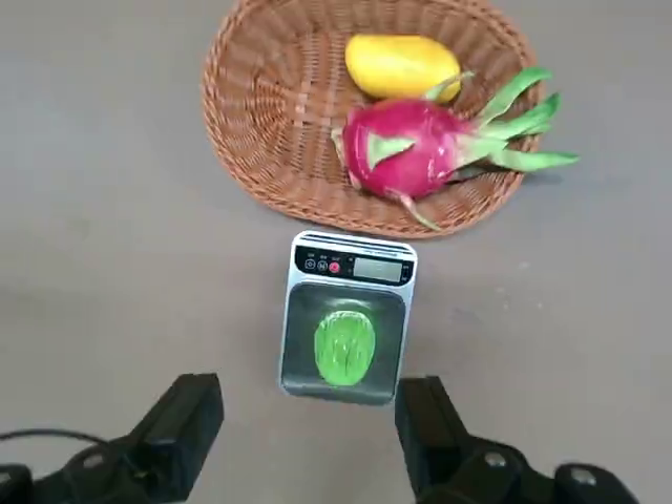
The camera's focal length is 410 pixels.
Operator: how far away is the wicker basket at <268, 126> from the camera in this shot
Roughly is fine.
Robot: about 47cm
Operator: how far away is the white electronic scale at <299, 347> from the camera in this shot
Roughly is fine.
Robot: about 48cm
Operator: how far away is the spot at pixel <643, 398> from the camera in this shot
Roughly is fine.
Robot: about 50cm
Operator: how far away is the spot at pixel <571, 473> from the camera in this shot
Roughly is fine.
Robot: about 9cm
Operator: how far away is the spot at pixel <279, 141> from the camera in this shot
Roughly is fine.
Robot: about 47cm
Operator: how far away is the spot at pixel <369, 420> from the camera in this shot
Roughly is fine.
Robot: about 52cm
